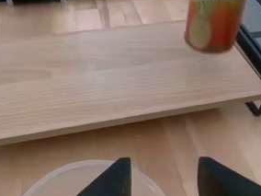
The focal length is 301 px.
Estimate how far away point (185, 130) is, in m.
0.419
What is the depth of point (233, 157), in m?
0.391
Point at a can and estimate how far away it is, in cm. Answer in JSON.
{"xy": [217, 11], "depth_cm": 33.8}
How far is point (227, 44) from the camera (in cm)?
37.3
